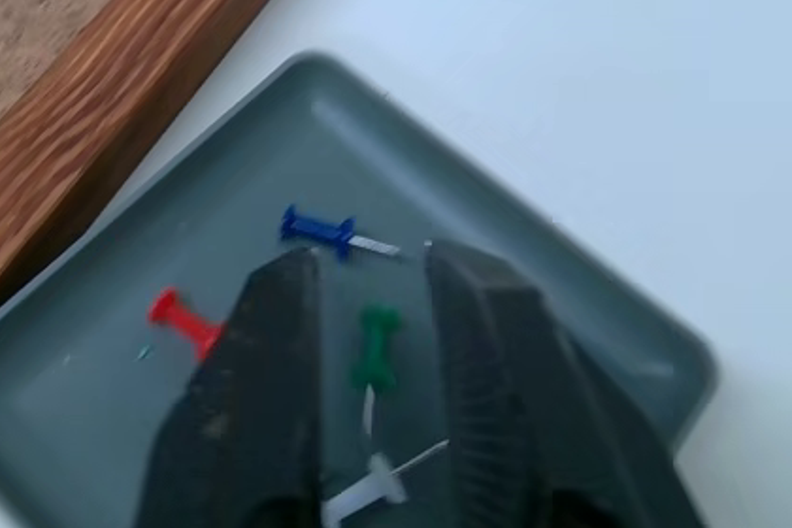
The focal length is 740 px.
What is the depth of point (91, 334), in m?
0.120
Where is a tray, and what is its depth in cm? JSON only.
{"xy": [557, 251], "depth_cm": 13.1}
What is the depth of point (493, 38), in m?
0.158
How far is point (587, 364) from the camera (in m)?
0.072
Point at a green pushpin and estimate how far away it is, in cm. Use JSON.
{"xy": [372, 347], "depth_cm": 12.4}
